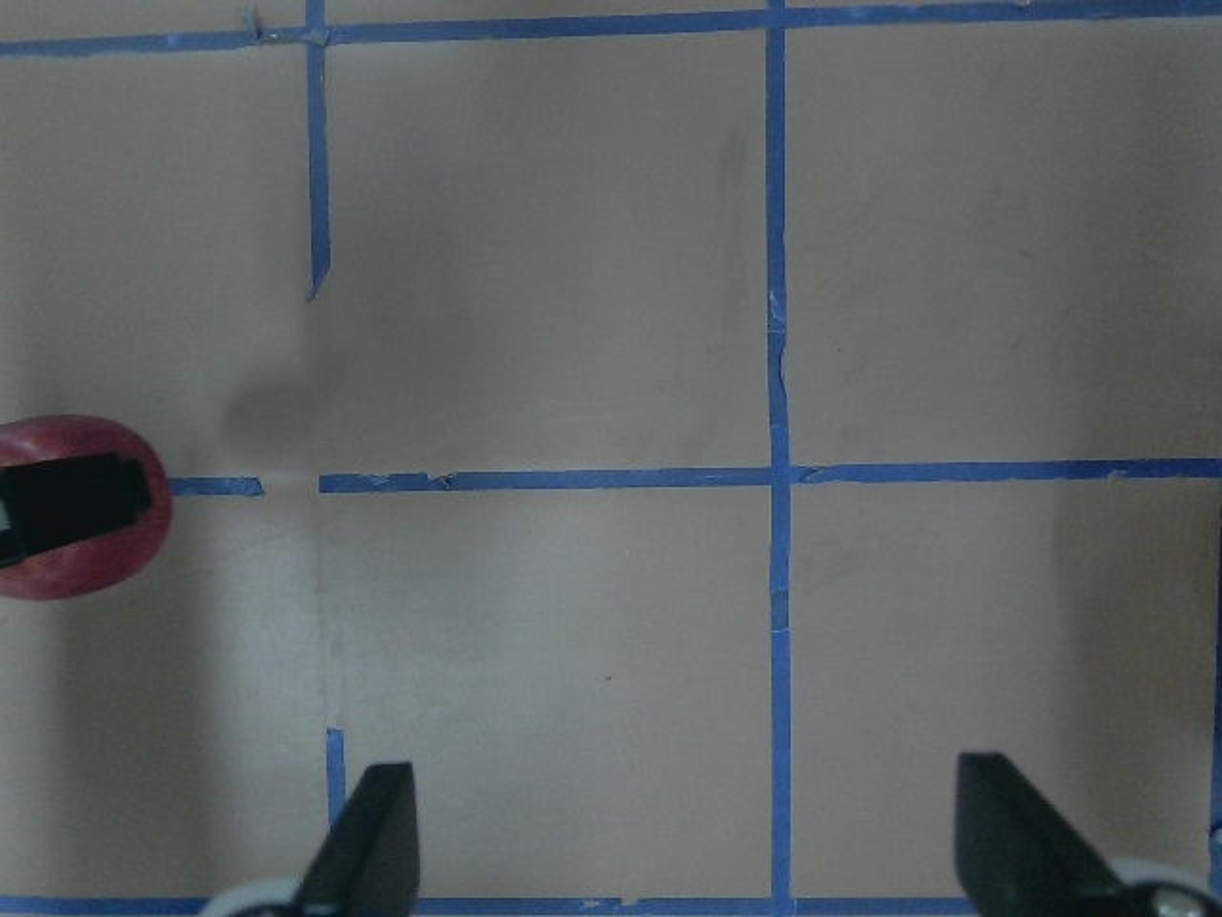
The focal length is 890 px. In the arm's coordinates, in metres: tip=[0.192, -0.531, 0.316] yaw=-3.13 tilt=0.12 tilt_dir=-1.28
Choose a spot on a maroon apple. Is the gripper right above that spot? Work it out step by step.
Maroon apple: pixel (100, 562)
Where the gripper would land: (660, 567)
Offset right in the picture ≈ -0.253 m
Offset up in the picture ≈ 0.018 m
Picture right, in the arm's axes = (cos(yaw), sin(yaw)) = (cos(-3.13), sin(-3.13)) = (-1.000, -0.012)
Picture up, in the arm's axes = (-sin(yaw), cos(yaw)) = (0.012, -1.000)
Move = offset right × picture right + offset up × picture up = -0.253 × (-1.000, -0.012) + 0.018 × (0.012, -1.000) = (0.253, -0.015) m
Goal = tip + move = (0.192, -0.531) + (0.253, -0.015) = (0.445, -0.546) m
Length of the move = √(0.253² + (-0.015)²) = 0.253 m
Lined up (within 0.02 m)? 0.253 ≥ 0.02, so no
